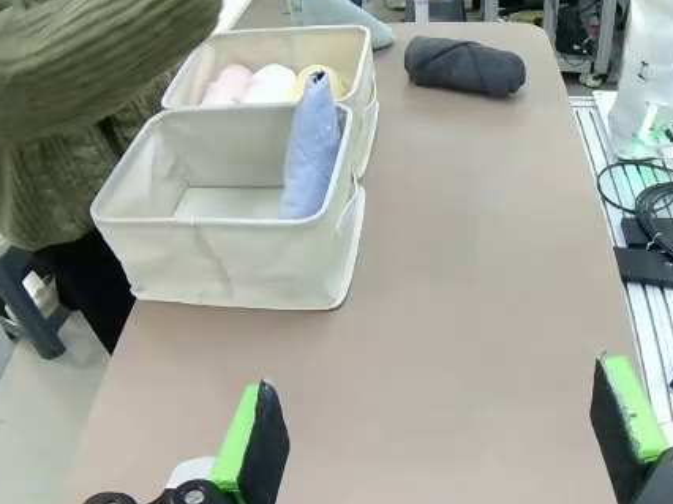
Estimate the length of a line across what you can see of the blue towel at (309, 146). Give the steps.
Physical size: about 5.5 cm
Edges: (290, 143), (336, 152)
Size in the image = sqrt((336 - 290)^2 + (152 - 143)^2) = 47 px
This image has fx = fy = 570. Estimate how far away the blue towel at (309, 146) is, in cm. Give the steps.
Depth = focal length * physical size / size in the image = 570 * 5.5 / 47 = 66.7 cm
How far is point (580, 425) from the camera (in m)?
0.517
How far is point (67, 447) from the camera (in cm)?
141.6
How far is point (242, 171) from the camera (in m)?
0.795
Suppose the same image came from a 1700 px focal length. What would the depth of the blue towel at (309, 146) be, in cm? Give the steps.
Depth = focal length * physical size / size in the image = 1700 * 5.5 / 47 = 198.9 cm
